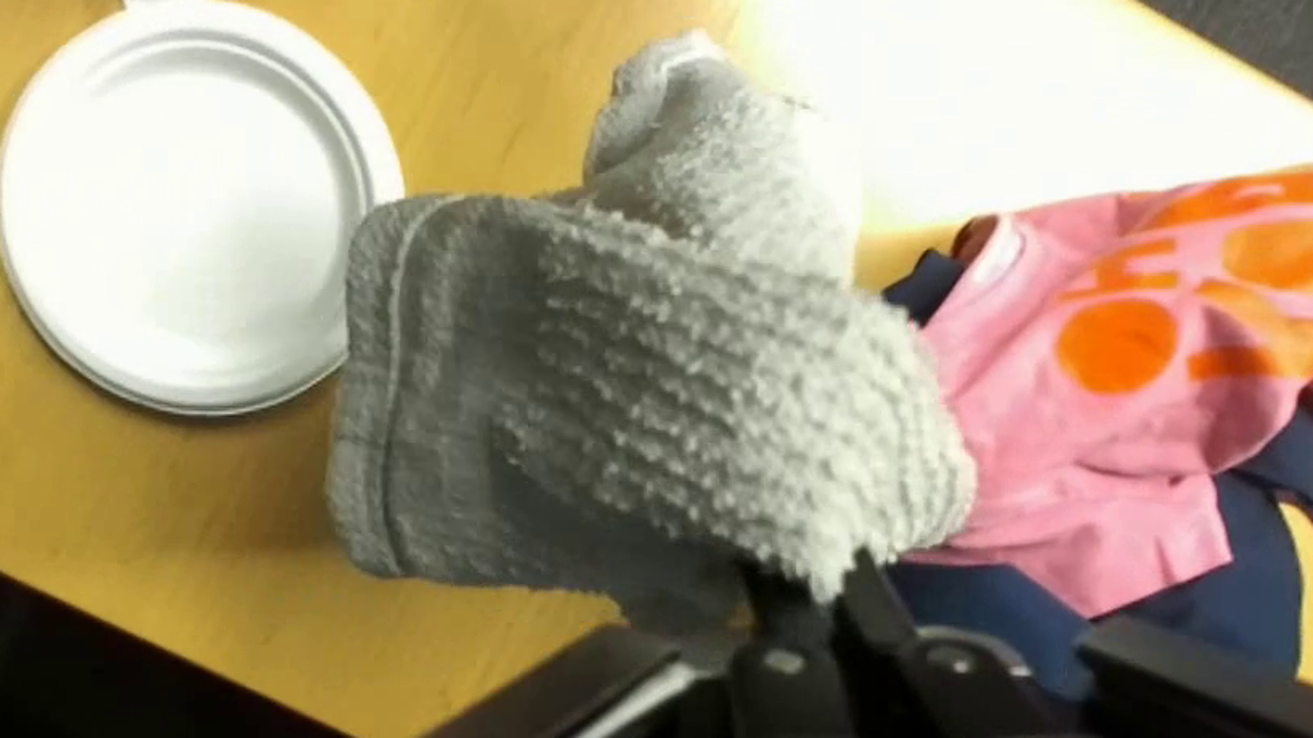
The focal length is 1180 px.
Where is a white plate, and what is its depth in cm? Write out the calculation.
Position in the image: (195, 151)
Edge pixels: (122, 395), (257, 9)
Apparent span = √((257 - 122)² + (395 - 9)²) = 409 px
Physical span ≈ 17.8 cm
Distance from the camera = focal length × physical span / apparent span = 1180 × 17.8 / 409 = 51.4 cm
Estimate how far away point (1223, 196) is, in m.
0.421
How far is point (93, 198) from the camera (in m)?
0.519
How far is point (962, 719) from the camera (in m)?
0.113
